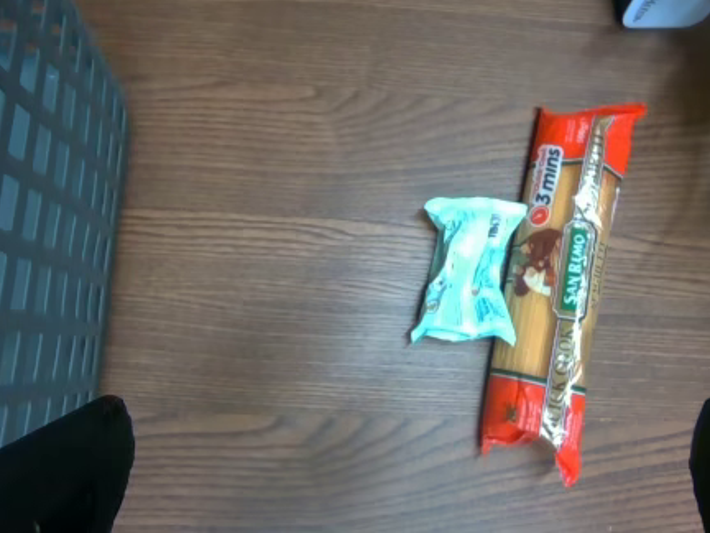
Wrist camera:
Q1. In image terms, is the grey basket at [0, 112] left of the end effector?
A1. yes

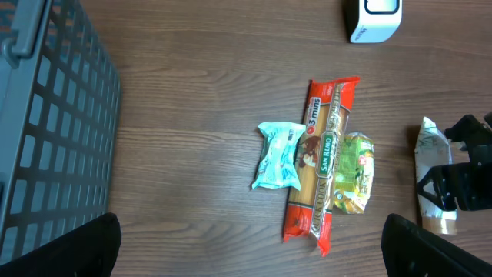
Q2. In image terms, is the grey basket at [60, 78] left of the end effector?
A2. yes

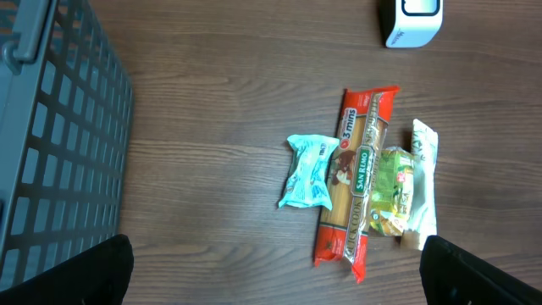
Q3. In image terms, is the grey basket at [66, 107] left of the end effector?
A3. yes

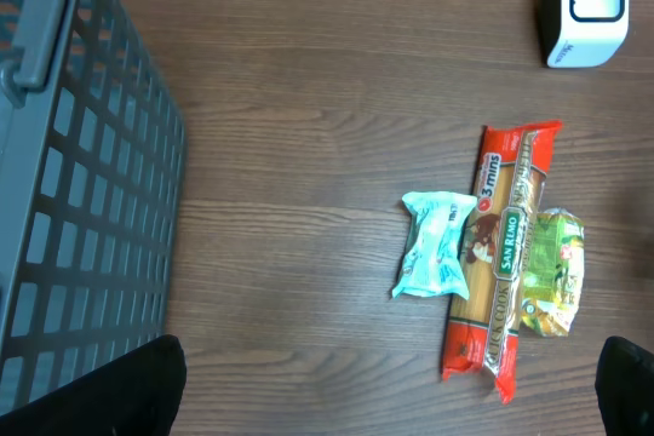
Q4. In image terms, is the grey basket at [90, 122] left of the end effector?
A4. yes

